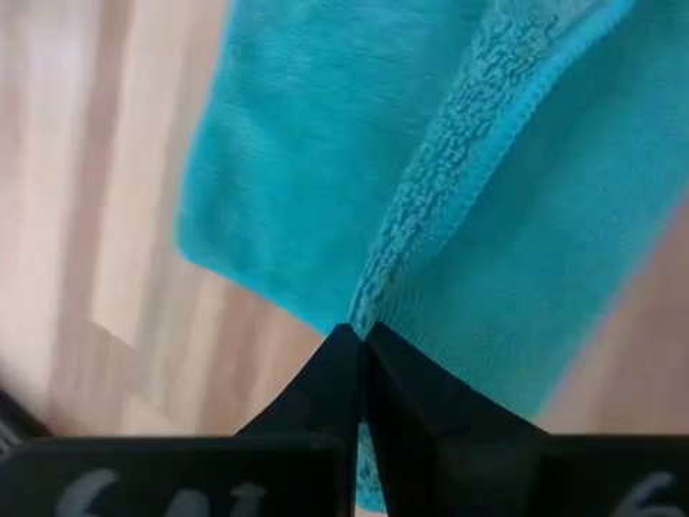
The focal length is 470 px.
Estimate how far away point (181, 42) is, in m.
0.23
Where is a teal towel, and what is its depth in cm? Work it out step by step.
Position in the image: (365, 177)
Edges: (228, 35), (667, 217)
Span in pixels = √((667 - 228)² + (217 - 35)²) = 475 px
Real span ≈ 18.4 cm
Depth = focal length × real span / span in pixels = 470 × 18.4 / 475 = 18.2 cm
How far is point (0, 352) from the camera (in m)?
0.34
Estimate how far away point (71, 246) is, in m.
0.29
